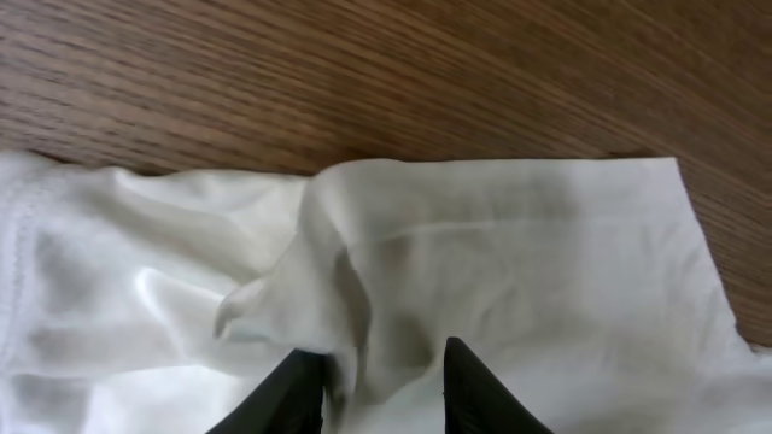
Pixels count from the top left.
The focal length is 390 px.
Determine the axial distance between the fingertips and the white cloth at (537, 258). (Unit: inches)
~1.7in
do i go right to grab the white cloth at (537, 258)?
Yes
